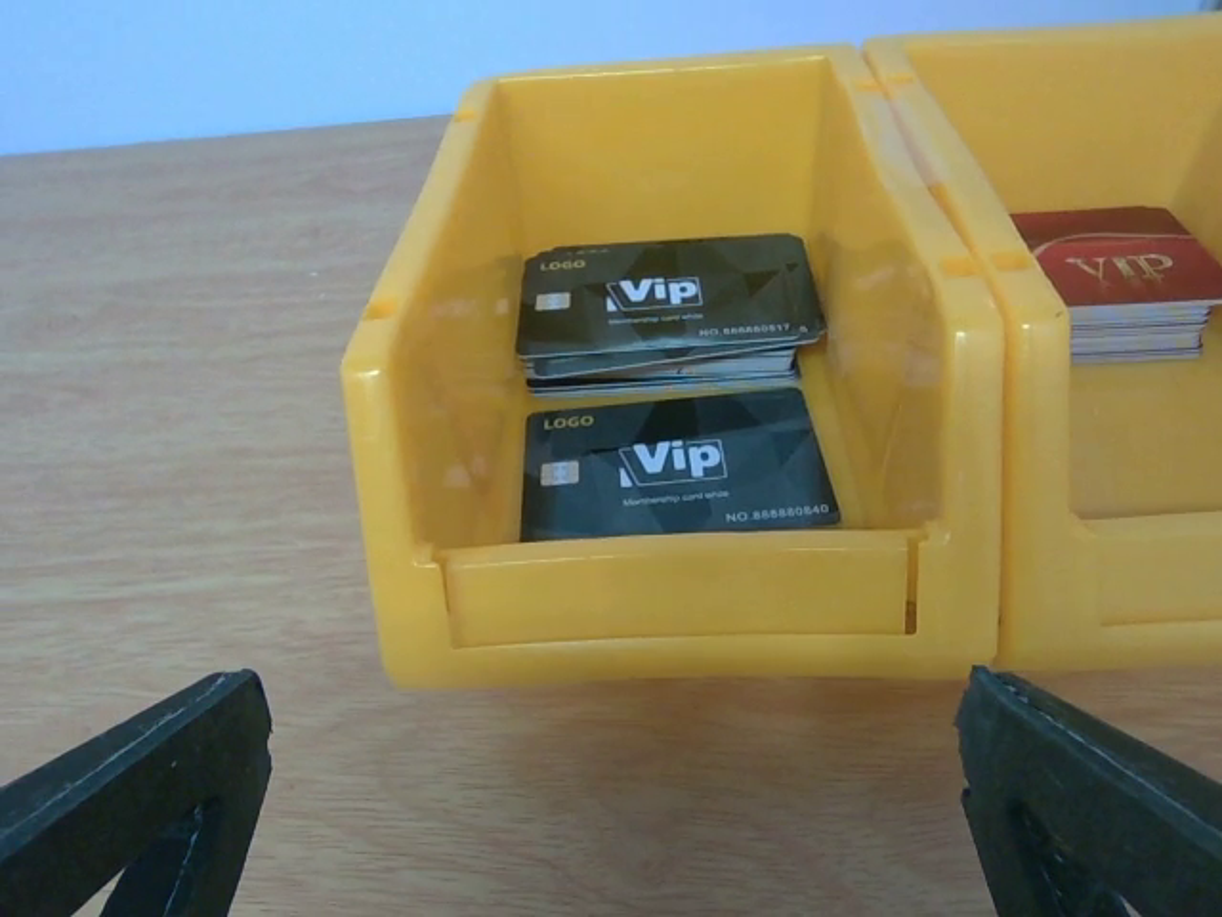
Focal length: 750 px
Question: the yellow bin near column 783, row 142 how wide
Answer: Just about 11.9 centimetres.

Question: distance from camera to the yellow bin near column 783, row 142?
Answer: Around 23.7 centimetres.

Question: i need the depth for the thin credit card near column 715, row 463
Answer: 21.4 centimetres.

